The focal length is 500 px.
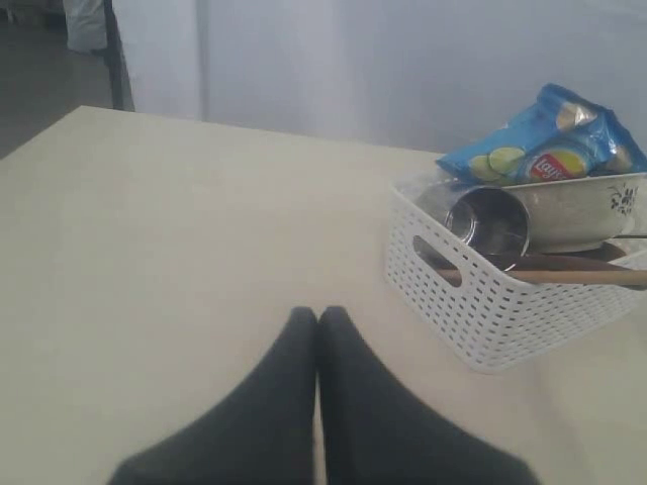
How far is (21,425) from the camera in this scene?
0.921 feet

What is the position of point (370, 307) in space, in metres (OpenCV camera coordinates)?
(0.039, 0.071, 0.404)

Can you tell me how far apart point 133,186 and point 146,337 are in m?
0.22

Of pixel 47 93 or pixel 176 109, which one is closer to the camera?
pixel 176 109

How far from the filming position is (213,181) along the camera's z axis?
0.55 m

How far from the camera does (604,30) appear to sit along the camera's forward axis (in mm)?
832

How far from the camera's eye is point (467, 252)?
32.8 centimetres

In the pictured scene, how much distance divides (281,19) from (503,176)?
55.9 centimetres

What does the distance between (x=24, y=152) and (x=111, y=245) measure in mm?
206

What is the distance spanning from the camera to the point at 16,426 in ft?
0.92

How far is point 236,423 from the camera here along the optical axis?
6.6cm

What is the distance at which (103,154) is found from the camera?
56.9cm

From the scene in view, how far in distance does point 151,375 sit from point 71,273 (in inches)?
4.99

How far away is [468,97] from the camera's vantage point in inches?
34.94

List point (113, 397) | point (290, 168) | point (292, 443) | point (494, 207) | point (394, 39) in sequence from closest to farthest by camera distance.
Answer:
point (292, 443) < point (113, 397) < point (494, 207) < point (290, 168) < point (394, 39)

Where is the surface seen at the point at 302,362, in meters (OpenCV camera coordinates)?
(-0.003, 0.025, 0.088)

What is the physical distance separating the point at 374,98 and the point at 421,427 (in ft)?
2.83

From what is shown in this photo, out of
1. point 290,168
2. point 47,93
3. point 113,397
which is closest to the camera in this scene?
point 113,397

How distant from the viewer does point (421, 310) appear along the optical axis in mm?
393

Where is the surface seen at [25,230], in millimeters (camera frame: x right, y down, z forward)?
(-253, 9, 429)

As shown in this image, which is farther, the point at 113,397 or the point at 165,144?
the point at 165,144

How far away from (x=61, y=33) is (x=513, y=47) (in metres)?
3.68

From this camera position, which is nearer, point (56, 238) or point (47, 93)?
point (56, 238)
